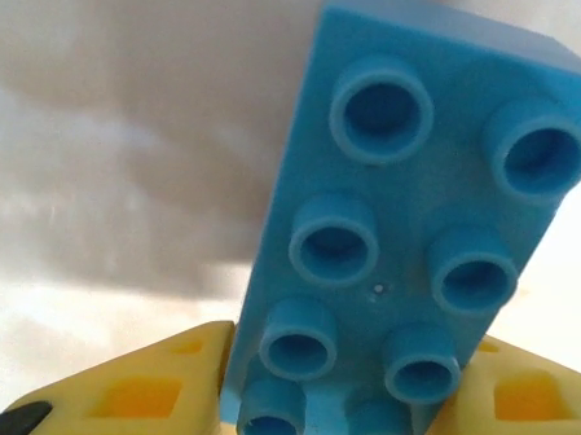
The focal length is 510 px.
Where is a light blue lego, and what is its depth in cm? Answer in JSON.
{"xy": [426, 225], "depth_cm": 6.1}
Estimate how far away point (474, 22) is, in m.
0.062
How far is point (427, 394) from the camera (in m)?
0.067
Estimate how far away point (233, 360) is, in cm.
7.2
